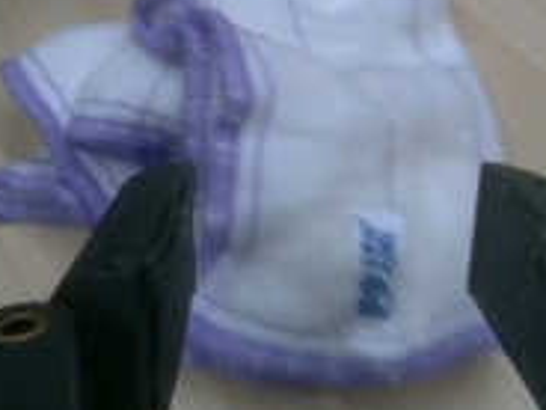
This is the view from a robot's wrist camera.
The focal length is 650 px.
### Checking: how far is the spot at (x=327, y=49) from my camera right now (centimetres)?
Depth: 17.8 cm.

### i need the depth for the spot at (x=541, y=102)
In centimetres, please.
The depth is 20.2 cm.

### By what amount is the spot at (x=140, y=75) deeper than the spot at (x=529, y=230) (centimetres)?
About 7.6 cm.

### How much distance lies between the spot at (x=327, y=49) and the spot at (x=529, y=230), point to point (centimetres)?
That's roughly 10.6 cm.

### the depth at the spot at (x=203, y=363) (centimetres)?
Estimated at 15.0 cm.

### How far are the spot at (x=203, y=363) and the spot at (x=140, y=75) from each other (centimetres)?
Close to 7.1 cm.

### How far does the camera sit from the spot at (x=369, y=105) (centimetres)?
That's 16.3 cm.

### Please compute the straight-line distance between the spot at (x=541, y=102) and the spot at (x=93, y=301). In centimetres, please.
It comes to 17.4 cm.

